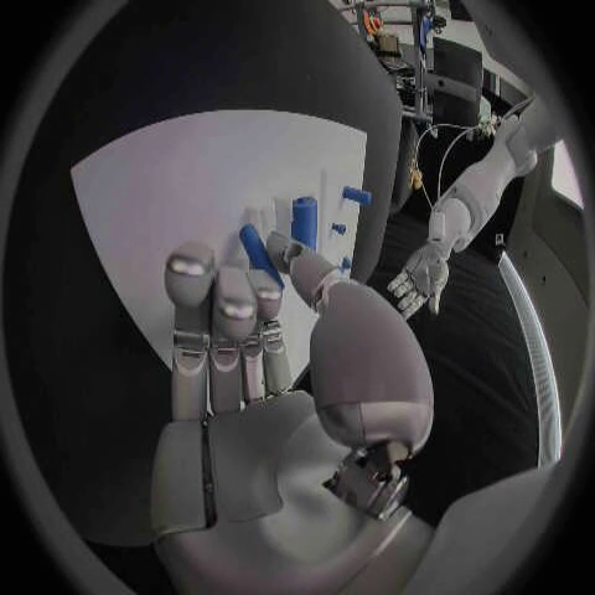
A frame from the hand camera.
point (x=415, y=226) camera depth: 212 cm
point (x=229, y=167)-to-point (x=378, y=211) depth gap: 36 cm
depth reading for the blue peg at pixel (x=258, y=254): 12 cm
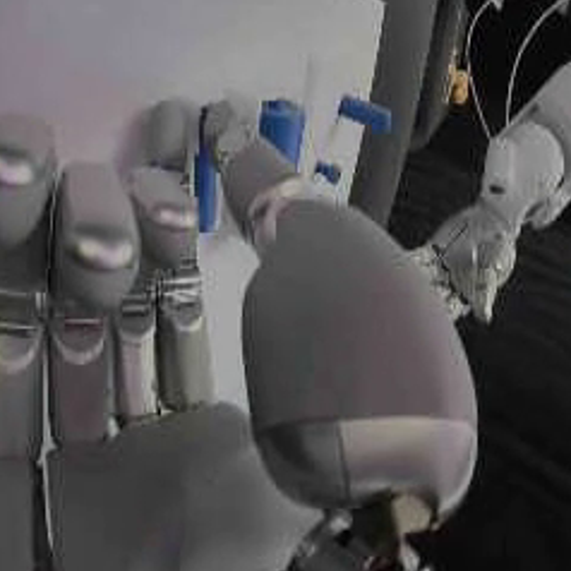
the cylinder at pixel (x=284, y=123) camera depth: 15 cm
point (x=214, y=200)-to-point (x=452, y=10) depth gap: 93 cm
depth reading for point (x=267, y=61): 16 cm
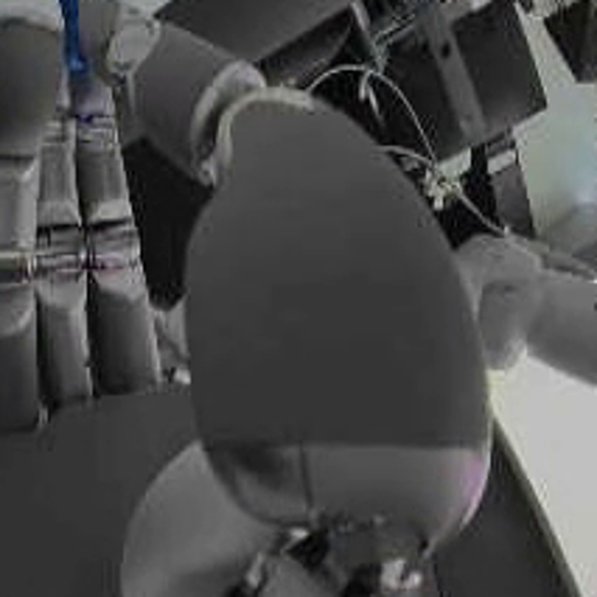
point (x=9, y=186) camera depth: 6 cm
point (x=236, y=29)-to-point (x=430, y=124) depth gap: 80 cm
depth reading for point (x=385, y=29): 103 cm
